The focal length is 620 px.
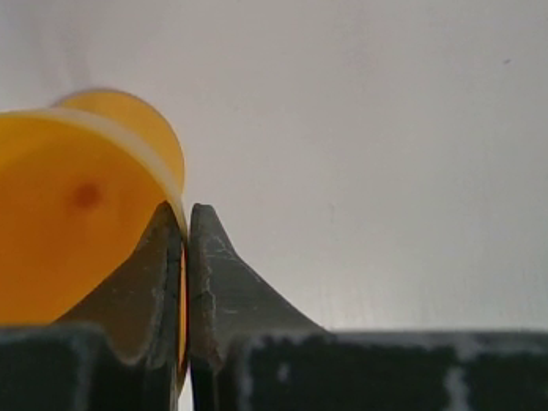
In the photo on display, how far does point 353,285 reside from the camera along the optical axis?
309 millimetres

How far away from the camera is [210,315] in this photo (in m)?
0.083

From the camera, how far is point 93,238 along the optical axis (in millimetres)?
207

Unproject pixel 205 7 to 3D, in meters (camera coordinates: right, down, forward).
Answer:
(-0.031, -0.090, 0.270)

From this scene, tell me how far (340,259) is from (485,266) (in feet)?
0.231

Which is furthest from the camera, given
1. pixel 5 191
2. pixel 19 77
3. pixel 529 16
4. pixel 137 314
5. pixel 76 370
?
pixel 529 16

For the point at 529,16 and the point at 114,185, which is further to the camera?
the point at 529,16

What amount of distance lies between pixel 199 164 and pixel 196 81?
1.54 inches

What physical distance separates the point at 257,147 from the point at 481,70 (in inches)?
4.29

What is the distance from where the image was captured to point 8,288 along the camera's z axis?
184 millimetres

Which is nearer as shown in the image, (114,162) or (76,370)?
(76,370)

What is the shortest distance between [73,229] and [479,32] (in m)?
0.202

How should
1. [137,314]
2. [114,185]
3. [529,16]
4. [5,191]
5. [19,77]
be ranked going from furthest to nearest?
[529,16]
[19,77]
[114,185]
[5,191]
[137,314]

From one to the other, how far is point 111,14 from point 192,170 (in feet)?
0.266

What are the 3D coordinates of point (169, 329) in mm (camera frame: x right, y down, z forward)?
(-14, 16, 80)

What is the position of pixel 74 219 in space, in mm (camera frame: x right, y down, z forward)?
(-68, 5, 204)

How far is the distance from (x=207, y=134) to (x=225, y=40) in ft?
0.146

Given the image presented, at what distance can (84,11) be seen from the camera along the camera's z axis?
0.864 feet

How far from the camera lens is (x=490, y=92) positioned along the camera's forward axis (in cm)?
29.4

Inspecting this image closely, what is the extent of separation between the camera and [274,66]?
280 millimetres

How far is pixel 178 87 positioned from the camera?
0.908 ft

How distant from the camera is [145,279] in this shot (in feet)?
0.319

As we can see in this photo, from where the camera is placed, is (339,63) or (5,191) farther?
(339,63)
